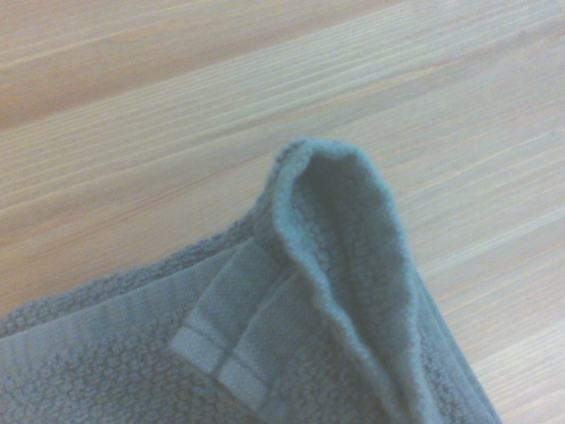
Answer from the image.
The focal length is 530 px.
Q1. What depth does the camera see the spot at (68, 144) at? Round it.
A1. Around 25cm.

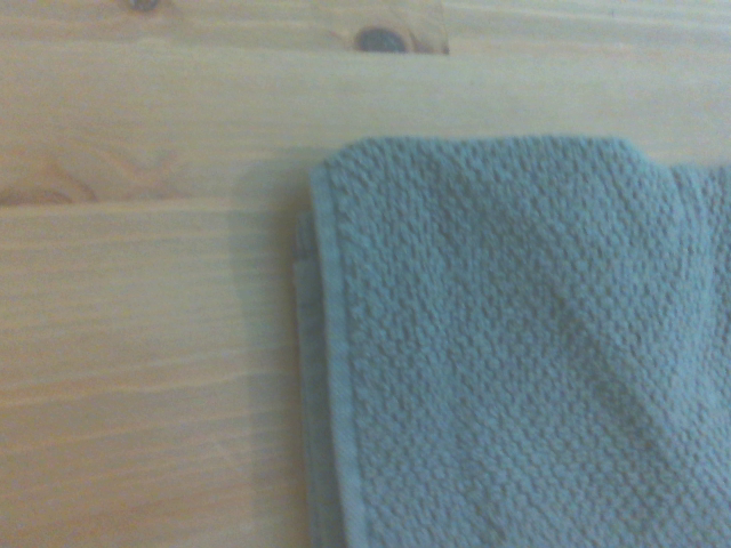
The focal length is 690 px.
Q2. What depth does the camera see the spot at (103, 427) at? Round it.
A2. Around 18cm.

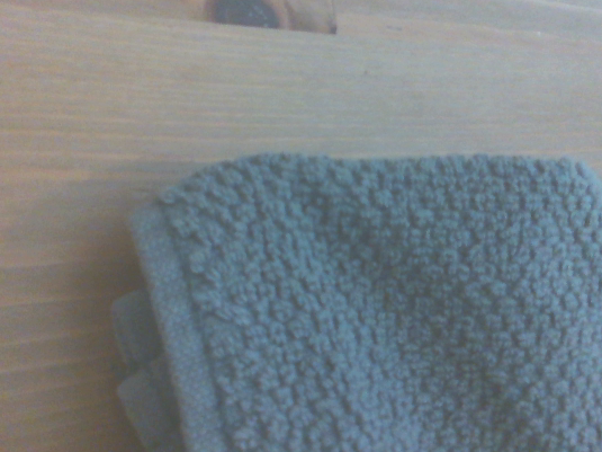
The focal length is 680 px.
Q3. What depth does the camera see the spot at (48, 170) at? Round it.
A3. Around 12cm.

